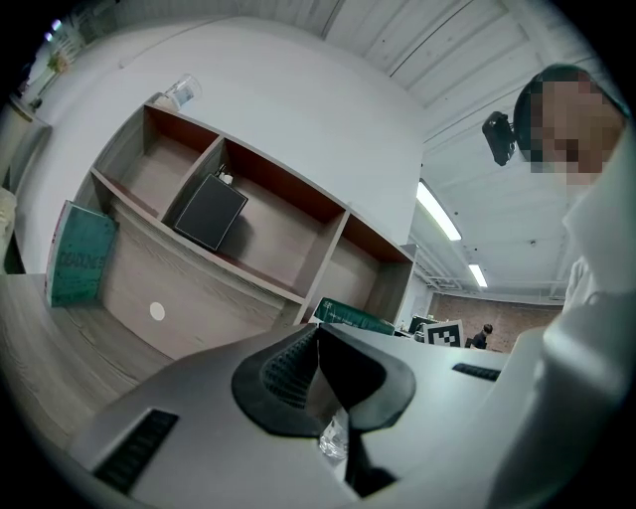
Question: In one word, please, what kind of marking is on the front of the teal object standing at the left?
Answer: Lettering

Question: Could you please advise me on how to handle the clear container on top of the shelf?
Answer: Please grip it gently and keep it upright, as it may be breakable and sits near the edge.

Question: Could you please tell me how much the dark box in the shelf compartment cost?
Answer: I'm sorry, but I can't tell its price from the photo.

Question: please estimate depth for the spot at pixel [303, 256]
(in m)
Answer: 0.410 meters

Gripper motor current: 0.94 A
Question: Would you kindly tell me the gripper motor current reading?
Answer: The gripper motor current is 0.94 A.

